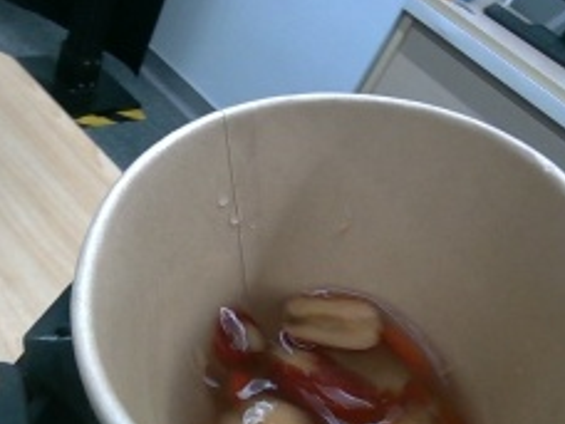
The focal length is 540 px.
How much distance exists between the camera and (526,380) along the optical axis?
3.47 inches

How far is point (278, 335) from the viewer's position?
129 millimetres

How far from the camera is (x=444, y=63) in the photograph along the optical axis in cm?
134.3

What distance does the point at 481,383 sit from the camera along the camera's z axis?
102mm

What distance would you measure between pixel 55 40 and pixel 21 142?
57.22 inches

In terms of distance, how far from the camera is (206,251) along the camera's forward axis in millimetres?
105

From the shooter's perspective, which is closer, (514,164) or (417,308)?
(514,164)

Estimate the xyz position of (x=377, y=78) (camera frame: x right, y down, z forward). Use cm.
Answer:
(25.6, -35.7, 146.1)

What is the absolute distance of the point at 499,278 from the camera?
96 millimetres

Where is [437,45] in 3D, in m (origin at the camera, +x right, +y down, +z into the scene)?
(0.381, -0.407, 1.343)

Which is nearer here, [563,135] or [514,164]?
[514,164]

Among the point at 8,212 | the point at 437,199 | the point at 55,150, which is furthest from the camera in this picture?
the point at 55,150

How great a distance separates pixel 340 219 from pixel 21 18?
6.574 ft

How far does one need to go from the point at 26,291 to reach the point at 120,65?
5.359ft

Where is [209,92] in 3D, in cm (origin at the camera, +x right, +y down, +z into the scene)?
(-24.4, -39.5, 181.8)

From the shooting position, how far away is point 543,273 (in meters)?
0.086

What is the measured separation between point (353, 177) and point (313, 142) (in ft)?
0.041

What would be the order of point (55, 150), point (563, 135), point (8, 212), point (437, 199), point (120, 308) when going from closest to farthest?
point (120, 308) → point (437, 199) → point (8, 212) → point (55, 150) → point (563, 135)

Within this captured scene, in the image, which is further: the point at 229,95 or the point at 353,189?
the point at 229,95

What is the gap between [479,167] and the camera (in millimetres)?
95

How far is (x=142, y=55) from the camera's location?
1560 mm

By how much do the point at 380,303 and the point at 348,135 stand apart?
0.046 metres

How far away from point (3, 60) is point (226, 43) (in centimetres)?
116.9
